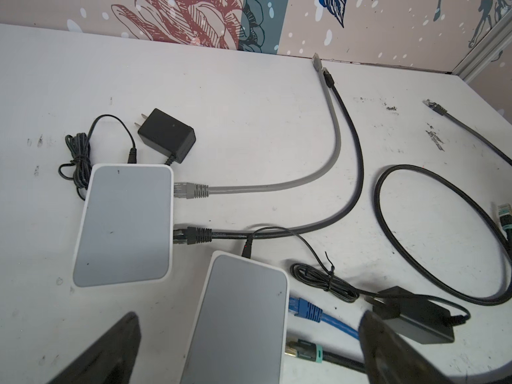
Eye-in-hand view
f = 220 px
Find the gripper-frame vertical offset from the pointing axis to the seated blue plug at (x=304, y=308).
It's 3.1 in down in the gripper's frame.

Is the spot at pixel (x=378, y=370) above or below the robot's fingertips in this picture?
The spot at pixel (x=378, y=370) appears below the robot's fingertips in the picture.

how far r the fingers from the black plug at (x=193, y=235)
It's 4.6 in.

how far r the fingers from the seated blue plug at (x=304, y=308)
It's 4.5 in.

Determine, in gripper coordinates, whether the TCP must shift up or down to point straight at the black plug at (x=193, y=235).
Shift down.

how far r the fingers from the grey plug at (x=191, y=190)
It's 5.8 in.

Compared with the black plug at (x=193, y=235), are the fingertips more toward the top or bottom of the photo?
The fingertips are nearer the bottom of the photo than the black plug at (x=193, y=235).

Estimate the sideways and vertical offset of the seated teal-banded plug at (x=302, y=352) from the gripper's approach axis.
Shift 1.7 in right and 3.6 in down.

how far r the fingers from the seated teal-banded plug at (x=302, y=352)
It's 4.2 in.

